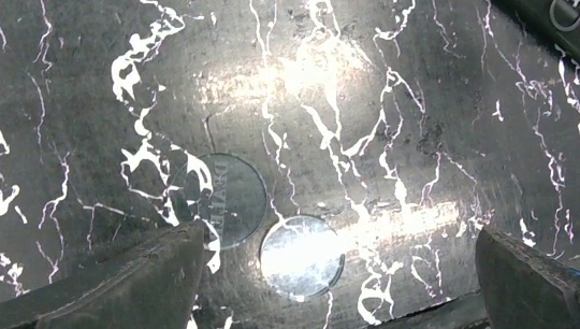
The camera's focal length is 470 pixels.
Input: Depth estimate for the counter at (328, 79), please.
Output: Somewhere near 32.5 cm.
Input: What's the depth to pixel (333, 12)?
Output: 32.5 cm.
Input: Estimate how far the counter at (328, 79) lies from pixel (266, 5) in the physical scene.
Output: Just about 6.3 cm.
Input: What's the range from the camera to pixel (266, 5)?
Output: The depth is 31.9 cm.
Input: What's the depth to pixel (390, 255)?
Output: About 33.1 cm from the camera.
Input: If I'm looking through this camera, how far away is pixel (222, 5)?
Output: 31.4 cm or so.
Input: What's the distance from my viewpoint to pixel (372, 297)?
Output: It's about 32.8 cm away.
